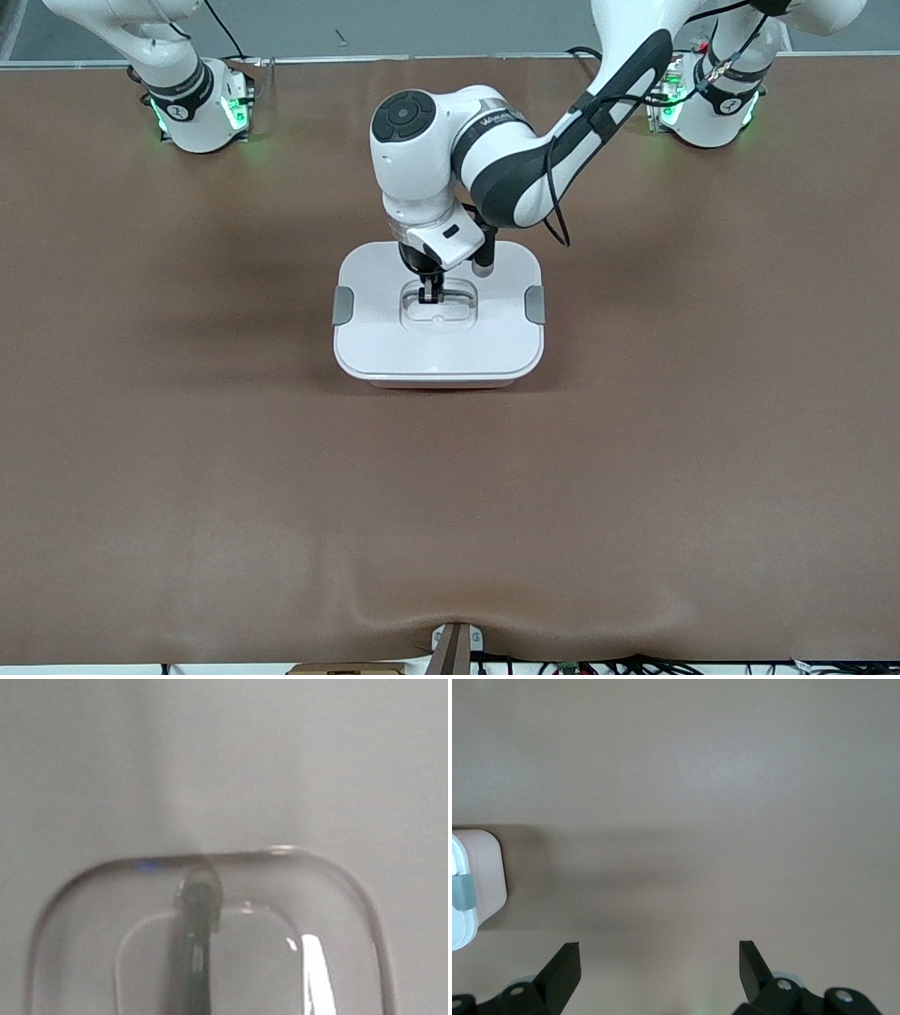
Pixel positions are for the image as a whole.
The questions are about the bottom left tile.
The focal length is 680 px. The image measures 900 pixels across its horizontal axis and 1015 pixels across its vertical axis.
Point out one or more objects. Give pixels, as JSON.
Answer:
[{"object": "thin clear handle", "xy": [196, 977]}]

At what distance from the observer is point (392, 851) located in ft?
0.57

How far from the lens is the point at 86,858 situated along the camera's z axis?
17.0 cm

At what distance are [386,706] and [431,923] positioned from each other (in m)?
0.06

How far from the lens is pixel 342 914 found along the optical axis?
0.17 m

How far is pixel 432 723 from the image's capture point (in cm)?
17.3

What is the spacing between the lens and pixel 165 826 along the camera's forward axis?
6.69 inches

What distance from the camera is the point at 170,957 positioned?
176mm

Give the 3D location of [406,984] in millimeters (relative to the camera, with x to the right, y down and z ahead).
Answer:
(49, 37, 176)

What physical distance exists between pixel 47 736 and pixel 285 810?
0.06 metres

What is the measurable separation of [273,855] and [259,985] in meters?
0.03

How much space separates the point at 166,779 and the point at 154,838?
1.5 centimetres

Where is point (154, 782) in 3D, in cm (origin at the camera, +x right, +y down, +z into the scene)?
(-1.7, -1.5, 16.9)

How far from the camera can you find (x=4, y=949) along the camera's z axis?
6.68 inches

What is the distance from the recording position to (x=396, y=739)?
0.566 ft
